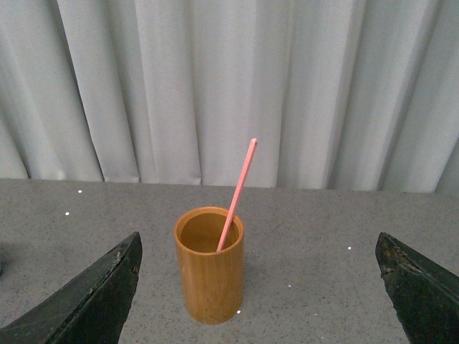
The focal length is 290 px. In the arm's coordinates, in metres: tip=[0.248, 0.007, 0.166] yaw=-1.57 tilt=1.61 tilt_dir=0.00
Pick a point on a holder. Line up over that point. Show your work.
Holder: at (209, 266)
Spot straight below the gripper: below the picture
Offset right in the picture ≈ -0.034 m
Offset up in the picture ≈ 0.148 m
Picture right, in the arm's axes = (cos(yaw), sin(yaw)) = (cos(-1.57), sin(-1.57)) = (0.001, -1.000)
Picture up, in the arm's axes = (-sin(yaw), cos(yaw)) = (1.000, 0.001)
Move = offset right * picture right + offset up * picture up = -0.034 * (0.001, -1.000) + 0.148 * (1.000, 0.001) = (0.148, 0.034) m
Goal = tip + move = (0.248, 0.007) + (0.148, 0.034) = (0.396, 0.041) m
Length of the move = sqrt(0.148^2 + 0.034^2) = 0.152 m
Already lined up (within 0.02 m)? 0.152 >= 0.02, so no
